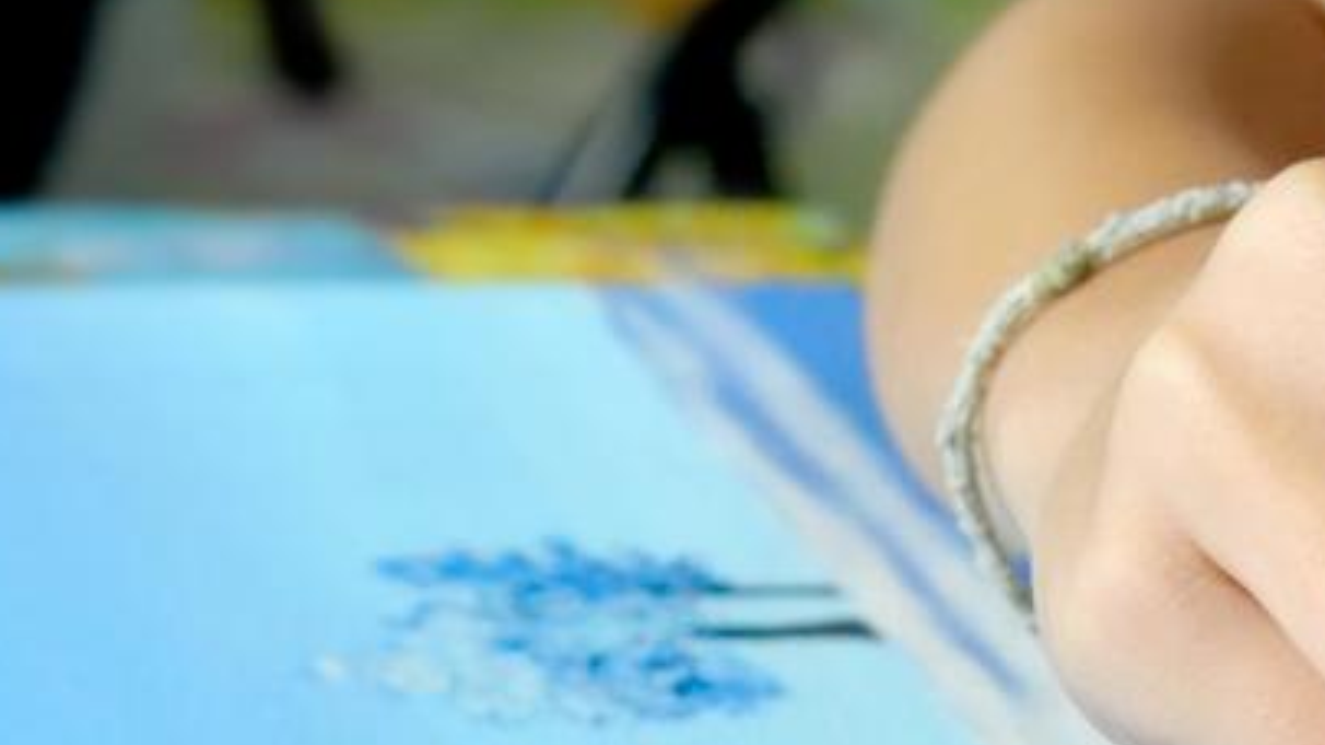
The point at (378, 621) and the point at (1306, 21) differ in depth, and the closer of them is the point at (378, 621).
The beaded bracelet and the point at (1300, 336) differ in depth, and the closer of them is the point at (1300, 336).
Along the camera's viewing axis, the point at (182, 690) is 26.5 in out.
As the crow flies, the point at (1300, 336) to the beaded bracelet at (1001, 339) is 4.3 in.
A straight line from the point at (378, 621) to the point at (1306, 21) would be 8.1 in long.
